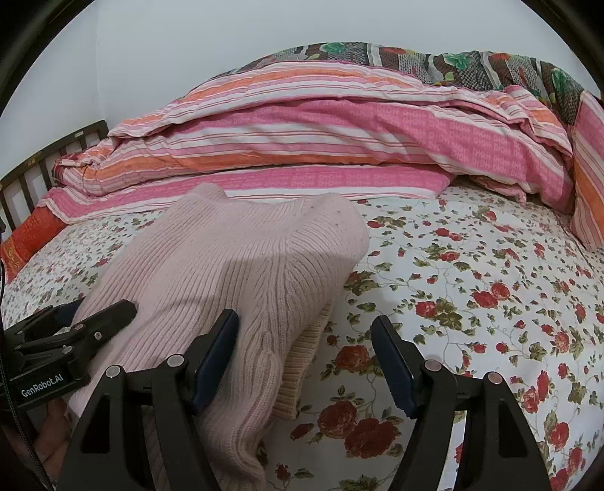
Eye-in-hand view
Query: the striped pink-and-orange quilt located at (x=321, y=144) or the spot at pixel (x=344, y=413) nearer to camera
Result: the spot at pixel (x=344, y=413)
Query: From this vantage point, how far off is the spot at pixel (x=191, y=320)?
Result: ~0.114 m
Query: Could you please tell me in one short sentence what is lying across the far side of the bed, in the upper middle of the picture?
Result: It is a rumpled striped blanket or quilt.
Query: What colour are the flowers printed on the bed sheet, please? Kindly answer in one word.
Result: Red
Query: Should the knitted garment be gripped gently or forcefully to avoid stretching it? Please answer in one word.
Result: Gently
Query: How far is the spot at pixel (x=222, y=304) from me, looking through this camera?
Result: ~0.121 m
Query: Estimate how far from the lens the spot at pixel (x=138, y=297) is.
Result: ~0.132 m
